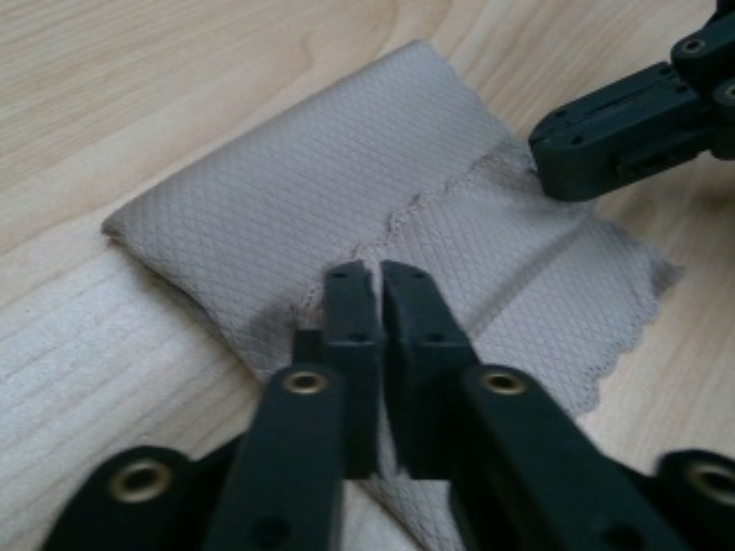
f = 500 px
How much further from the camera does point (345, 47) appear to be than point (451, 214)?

Point (345, 47) is 3.6 centimetres farther back.

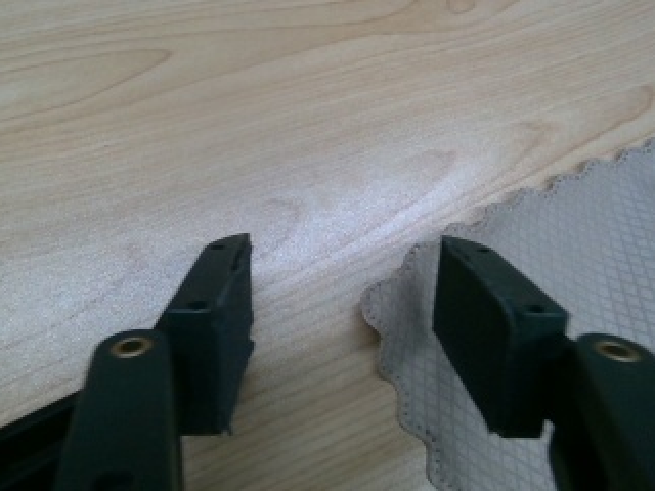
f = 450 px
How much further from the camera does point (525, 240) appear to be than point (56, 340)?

Point (525, 240) is 3.0 centimetres farther back.

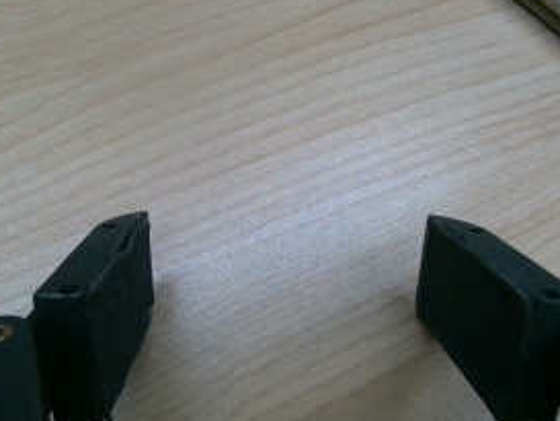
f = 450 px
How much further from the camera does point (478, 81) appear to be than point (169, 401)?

Point (478, 81) is 5.9 centimetres farther back.

